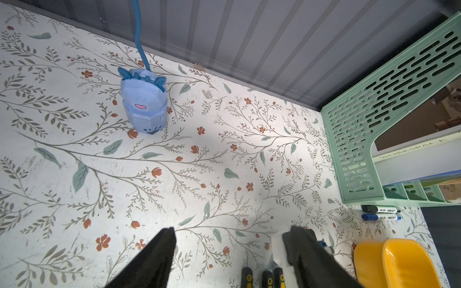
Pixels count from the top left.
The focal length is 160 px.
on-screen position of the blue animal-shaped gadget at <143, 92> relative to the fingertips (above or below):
above
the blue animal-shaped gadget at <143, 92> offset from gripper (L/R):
left: 109mm
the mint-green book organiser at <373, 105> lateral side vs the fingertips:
right
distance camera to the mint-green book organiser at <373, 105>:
353mm
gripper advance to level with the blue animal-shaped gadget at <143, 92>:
146mm
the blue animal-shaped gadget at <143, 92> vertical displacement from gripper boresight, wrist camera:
up: 50mm
